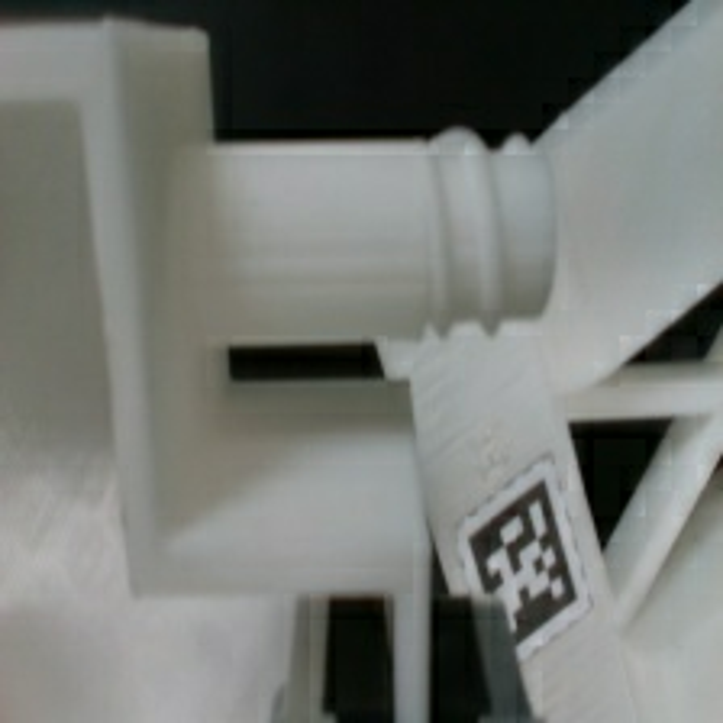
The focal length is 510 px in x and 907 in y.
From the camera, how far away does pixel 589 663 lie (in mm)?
131

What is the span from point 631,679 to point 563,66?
9.2 cm

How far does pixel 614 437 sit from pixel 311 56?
4.01 inches

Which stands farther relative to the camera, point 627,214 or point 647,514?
point 647,514

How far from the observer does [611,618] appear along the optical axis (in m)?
0.13

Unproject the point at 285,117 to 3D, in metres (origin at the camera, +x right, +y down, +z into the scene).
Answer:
(-0.022, -0.036, 0.137)

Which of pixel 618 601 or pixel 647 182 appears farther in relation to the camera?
pixel 618 601

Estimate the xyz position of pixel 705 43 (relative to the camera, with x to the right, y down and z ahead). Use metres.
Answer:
(0.073, -0.038, 0.110)

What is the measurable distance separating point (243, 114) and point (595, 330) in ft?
0.31

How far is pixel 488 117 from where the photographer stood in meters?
0.14

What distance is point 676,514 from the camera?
0.441ft

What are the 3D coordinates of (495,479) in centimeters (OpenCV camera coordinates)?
(3.2, 1.7, 12.5)

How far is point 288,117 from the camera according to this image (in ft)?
0.45

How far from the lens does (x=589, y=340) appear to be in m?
0.12

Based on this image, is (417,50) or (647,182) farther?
(417,50)

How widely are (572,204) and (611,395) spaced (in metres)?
0.03

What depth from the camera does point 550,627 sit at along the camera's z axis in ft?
0.43

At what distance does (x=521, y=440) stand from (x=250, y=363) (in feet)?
0.24

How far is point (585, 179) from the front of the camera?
0.12 m

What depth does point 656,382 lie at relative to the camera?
0.13 metres

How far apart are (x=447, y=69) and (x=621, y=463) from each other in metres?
0.08
